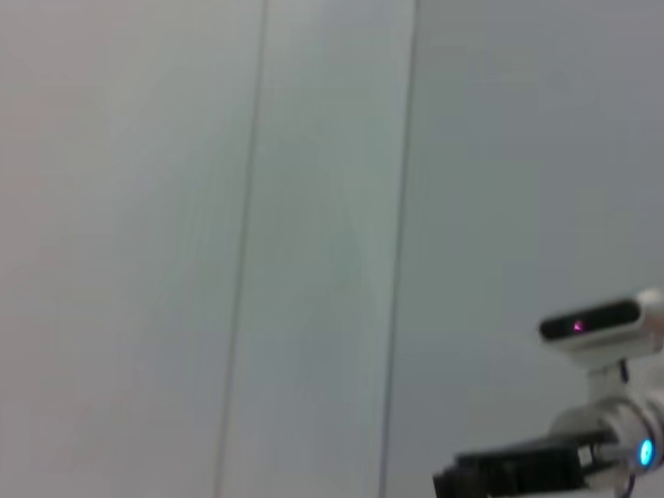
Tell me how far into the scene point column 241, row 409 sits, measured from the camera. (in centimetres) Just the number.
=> 70.2
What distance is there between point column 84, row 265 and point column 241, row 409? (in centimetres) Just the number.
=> 25.7
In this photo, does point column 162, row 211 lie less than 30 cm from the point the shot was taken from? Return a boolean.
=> False
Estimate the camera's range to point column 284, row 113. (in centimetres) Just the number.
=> 76.7
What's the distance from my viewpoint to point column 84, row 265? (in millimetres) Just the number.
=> 519
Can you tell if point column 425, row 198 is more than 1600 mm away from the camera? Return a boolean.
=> False
